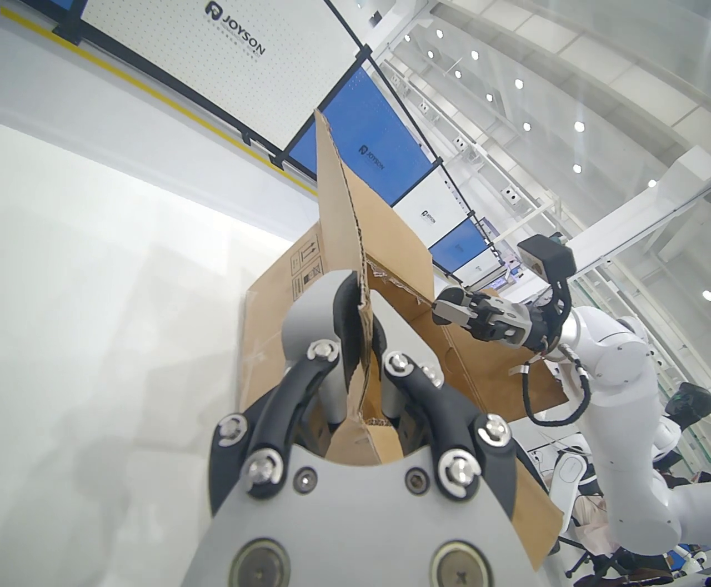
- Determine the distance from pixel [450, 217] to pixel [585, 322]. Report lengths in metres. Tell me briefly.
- 3.9 m or so.
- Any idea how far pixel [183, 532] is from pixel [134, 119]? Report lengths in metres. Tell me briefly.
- Straight line: 1.9 m.
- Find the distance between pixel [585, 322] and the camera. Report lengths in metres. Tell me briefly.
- Looks like 0.3 m.
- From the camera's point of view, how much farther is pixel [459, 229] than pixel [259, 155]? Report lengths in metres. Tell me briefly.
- Something like 1.9 m.
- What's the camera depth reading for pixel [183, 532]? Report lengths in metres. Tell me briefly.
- Approximately 0.2 m.
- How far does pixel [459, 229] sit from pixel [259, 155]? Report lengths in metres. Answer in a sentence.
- It comes to 3.1 m.
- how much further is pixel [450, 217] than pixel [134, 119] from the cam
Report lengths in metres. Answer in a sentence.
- My estimate is 2.5 m.
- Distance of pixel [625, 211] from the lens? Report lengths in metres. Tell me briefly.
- Somewhere near 5.0 m.
